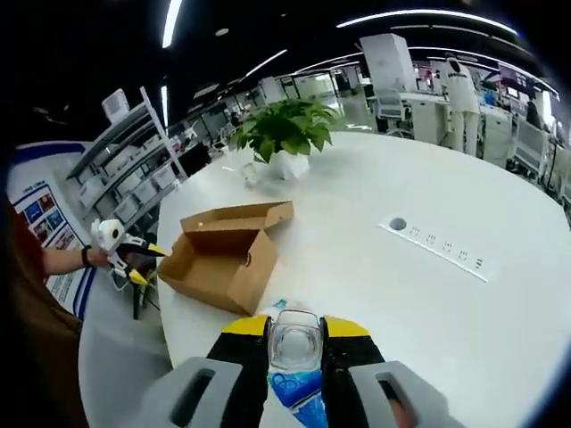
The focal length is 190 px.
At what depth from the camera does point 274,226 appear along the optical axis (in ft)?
1.690

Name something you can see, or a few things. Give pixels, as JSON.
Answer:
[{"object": "clear plastic bottle", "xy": [293, 341]}]

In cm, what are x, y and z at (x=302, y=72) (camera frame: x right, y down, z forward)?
(21.4, -468.1, 413.3)

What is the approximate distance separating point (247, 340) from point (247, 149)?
5.065 feet

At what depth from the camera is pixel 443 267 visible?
0.886ft

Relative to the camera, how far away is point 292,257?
0.414m

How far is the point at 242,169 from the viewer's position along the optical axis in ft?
2.457

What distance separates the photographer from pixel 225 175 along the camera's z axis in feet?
3.439

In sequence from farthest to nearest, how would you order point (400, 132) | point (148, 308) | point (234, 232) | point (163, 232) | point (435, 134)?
point (400, 132)
point (435, 134)
point (148, 308)
point (163, 232)
point (234, 232)

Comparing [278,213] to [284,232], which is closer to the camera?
[278,213]

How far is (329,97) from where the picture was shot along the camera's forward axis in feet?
15.124

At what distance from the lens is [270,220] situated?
0.384m

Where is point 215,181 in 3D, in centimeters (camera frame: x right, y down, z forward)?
(-47.7, -29.2, 102.5)

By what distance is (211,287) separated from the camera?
0.410 metres

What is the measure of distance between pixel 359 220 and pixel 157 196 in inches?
86.82

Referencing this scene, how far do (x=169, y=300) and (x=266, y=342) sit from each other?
0.506 meters

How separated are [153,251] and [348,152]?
0.790m

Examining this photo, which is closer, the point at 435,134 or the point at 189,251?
the point at 189,251
